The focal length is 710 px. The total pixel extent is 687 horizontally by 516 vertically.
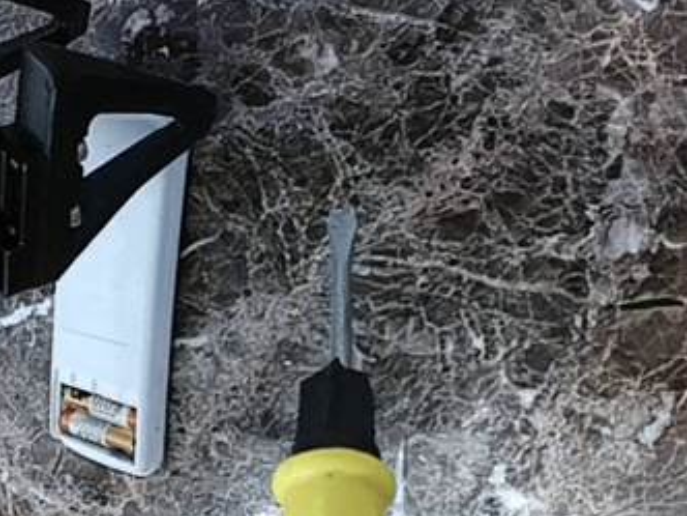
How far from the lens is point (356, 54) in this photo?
0.221 meters

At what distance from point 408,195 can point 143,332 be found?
0.103 m

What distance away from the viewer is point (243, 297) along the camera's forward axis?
239 mm

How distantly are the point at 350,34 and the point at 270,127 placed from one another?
4.1 cm

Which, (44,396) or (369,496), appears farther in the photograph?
(44,396)

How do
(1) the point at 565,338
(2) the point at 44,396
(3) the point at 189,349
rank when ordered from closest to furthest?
1. (1) the point at 565,338
2. (3) the point at 189,349
3. (2) the point at 44,396

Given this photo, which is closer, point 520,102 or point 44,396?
point 520,102

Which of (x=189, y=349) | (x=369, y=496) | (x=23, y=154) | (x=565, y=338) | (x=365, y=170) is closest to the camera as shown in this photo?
(x=369, y=496)

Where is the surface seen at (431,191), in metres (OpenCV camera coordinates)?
(0.026, -0.020, 0.208)

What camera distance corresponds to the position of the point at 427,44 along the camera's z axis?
0.686 feet

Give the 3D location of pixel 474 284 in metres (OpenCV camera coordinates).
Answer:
(0.038, 0.008, 0.201)

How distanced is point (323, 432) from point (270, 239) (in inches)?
5.29

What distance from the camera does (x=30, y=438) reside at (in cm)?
29.5

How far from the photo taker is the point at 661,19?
176mm

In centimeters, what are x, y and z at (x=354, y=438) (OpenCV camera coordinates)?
(0.2, 2.7, 10.5)

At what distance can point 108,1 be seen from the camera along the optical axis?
0.278 m

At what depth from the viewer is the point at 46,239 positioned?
6.90 inches

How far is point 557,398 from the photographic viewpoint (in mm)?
187

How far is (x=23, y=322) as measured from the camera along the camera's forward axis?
297 millimetres

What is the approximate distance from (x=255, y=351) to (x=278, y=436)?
0.097ft

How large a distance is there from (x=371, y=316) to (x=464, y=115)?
0.218ft

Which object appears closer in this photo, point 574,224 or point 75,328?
point 574,224

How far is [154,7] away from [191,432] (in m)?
0.165
